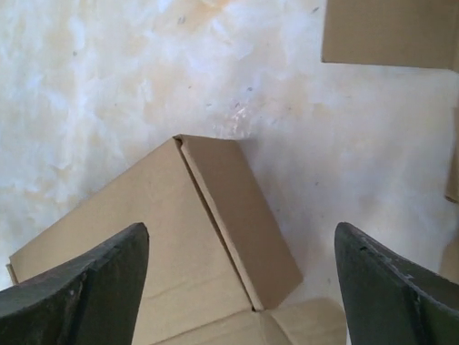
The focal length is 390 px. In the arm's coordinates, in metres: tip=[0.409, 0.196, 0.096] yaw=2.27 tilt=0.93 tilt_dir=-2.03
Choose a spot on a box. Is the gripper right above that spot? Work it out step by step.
Box: at (224, 272)
Going straight down, the gripper lands at: (310, 209)
Offset right in the picture ≈ -0.025 m
Offset up in the picture ≈ -0.026 m
Picture right, in the arm's axes = (cos(yaw), sin(yaw)) = (cos(2.27), sin(2.27)) = (-0.644, 0.765)
Picture up, in the arm's axes = (-sin(yaw), cos(yaw)) = (-0.765, -0.644)
Move = offset right × picture right + offset up × picture up = -0.025 × (-0.644, 0.765) + (-0.026) × (-0.765, -0.644) = (0.036, -0.002) m
Target = tip + move = (0.409, 0.196) + (0.036, -0.002) = (0.445, 0.194) m
Length of the move = √(0.036² + (-0.002)²) = 0.036 m
Lined up (within 0.02 m)? 0.036 ≥ 0.02, so no
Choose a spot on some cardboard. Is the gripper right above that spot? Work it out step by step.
Cardboard: at (397, 24)
Going straight down, the gripper lands at: (310, 209)
Offset right in the picture ≈ 0.046 m
Offset up in the picture ≈ 0.089 m
Picture right, in the arm's axes = (cos(yaw), sin(yaw)) = (cos(2.27), sin(2.27)) = (-0.644, 0.765)
Picture up, in the arm's axes = (-sin(yaw), cos(yaw)) = (-0.765, -0.644)
Move = offset right × picture right + offset up × picture up = 0.046 × (-0.644, 0.765) + 0.089 × (-0.765, -0.644) = (-0.098, -0.022) m
Target = tip + move = (0.409, 0.196) + (-0.098, -0.022) = (0.311, 0.174) m
Length of the move = √((-0.098)² + (-0.022)²) = 0.100 m
Lined up (within 0.02 m)? 0.100 ≥ 0.02, so no
